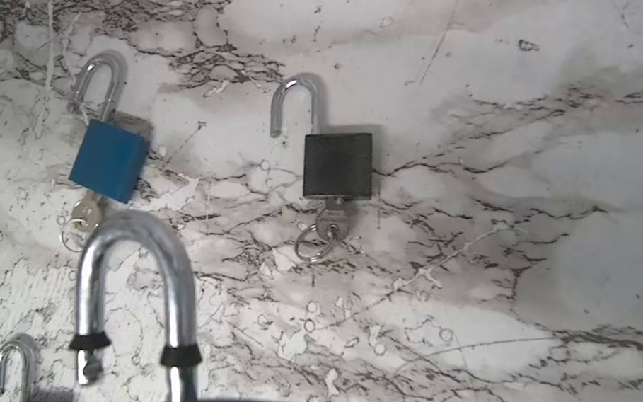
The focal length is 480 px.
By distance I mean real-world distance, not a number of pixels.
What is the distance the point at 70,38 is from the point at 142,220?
234 millimetres

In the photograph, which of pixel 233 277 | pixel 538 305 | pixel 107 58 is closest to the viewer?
pixel 538 305

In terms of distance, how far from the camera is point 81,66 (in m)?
0.267

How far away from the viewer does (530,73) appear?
0.746ft

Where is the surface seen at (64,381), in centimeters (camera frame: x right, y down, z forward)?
(-13.9, 9.1, 23.9)

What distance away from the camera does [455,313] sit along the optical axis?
8.53 inches

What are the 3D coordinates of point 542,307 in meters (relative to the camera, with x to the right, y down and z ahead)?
(0.090, 0.042, 0.212)

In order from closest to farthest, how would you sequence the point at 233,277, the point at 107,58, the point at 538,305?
the point at 538,305
the point at 233,277
the point at 107,58

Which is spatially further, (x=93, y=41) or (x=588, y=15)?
(x=93, y=41)

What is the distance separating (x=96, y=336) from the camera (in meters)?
0.099

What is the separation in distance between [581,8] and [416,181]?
0.102m

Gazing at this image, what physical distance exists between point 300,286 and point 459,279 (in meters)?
0.071

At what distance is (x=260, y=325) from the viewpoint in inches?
8.98

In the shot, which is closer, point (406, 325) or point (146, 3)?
point (406, 325)

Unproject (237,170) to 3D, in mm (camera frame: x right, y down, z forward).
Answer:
(-45, -15, 242)

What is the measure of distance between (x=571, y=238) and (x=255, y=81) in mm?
161

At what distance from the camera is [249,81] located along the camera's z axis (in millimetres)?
248

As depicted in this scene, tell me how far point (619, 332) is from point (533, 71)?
0.108 m

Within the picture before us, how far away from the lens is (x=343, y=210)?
230 mm

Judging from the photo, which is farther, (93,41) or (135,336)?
(93,41)

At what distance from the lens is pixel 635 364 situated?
0.671 ft

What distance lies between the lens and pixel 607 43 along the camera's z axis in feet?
0.737

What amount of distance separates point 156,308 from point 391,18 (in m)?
0.182
